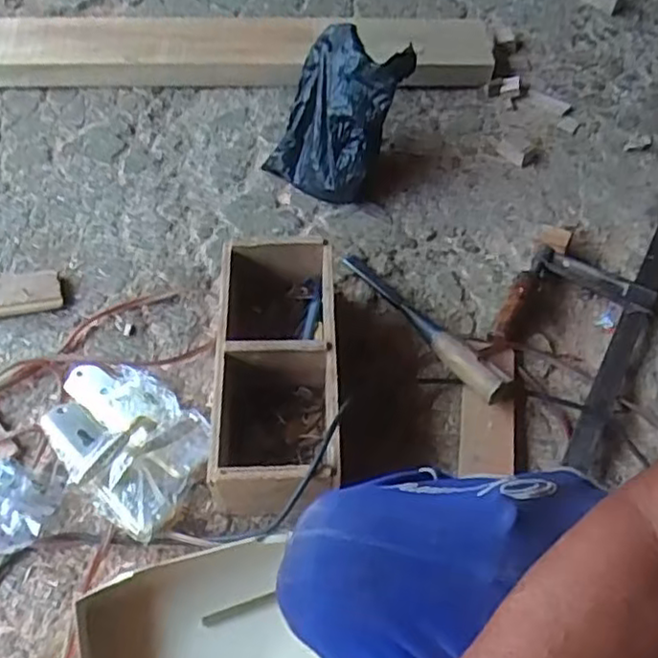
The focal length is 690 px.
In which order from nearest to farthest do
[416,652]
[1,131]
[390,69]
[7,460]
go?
[416,652] < [7,460] < [390,69] < [1,131]

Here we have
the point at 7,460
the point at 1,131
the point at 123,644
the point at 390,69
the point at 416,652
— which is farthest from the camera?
the point at 1,131

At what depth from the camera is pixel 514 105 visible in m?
1.112

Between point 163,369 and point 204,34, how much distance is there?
555 mm

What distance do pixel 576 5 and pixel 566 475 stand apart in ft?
3.639

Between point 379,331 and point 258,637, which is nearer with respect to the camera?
point 258,637

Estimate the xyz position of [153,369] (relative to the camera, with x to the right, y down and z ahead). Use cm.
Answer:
(-20.5, 4.7, 80.1)

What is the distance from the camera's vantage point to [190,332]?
2.762ft

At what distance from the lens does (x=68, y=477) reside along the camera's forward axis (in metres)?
0.719

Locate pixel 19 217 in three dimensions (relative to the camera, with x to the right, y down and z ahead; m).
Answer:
(-0.417, -0.149, 0.928)

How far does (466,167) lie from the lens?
104.5 centimetres

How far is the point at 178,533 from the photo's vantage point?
68.1cm

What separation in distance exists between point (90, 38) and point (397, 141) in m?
0.482

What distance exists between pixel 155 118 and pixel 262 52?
7.70 inches

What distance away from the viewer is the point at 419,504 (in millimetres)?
449

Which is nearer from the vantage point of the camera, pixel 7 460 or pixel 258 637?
pixel 258 637

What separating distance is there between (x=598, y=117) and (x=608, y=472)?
62.0 centimetres

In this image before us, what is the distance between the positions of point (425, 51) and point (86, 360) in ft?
2.305

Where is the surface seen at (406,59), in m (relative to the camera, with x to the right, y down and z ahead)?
(0.097, -0.337, 0.872)

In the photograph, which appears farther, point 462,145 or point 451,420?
point 462,145

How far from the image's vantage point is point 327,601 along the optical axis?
417 millimetres

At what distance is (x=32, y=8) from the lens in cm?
118.8

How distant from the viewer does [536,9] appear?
1272 millimetres
